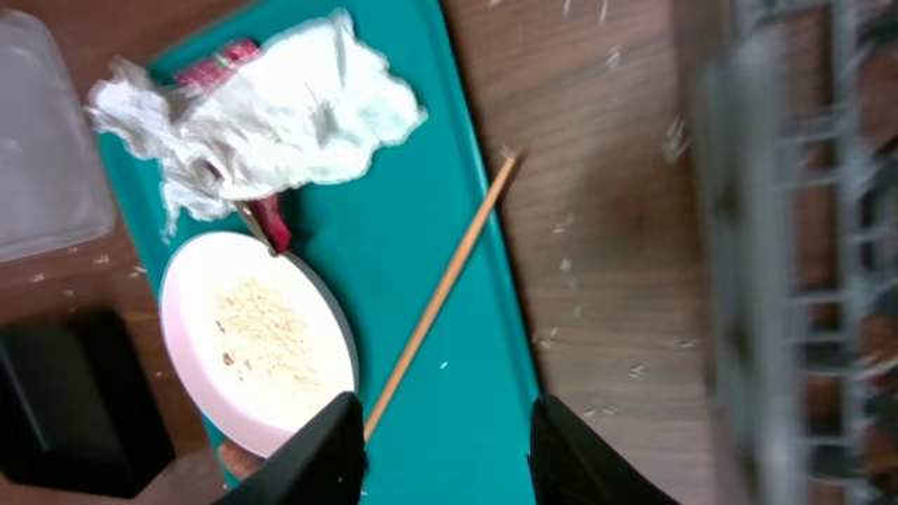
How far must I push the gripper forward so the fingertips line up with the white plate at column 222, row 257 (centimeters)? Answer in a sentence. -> Along where the gripper points, the separation between its tips and the white plate at column 222, row 257 is 22.2 centimeters.
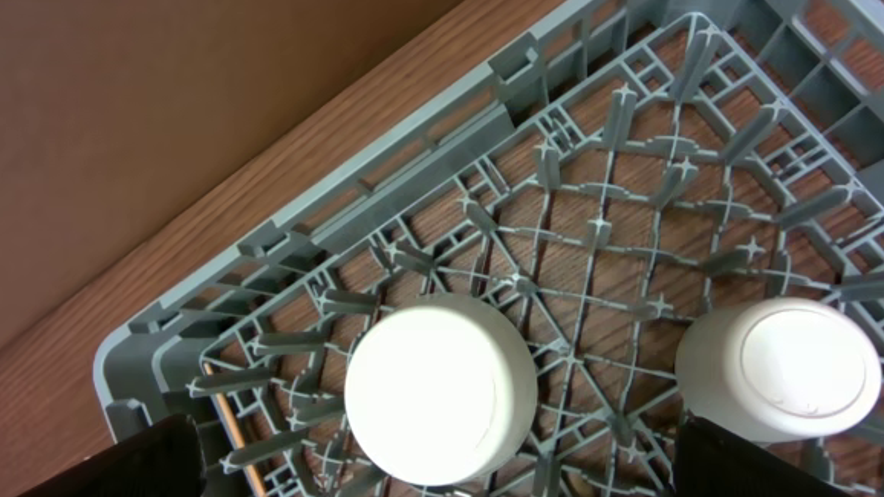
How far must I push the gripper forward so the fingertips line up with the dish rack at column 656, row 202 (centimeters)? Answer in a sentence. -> Along where the gripper points, the separation between its tips and the dish rack at column 656, row 202 is 24.5 centimeters.
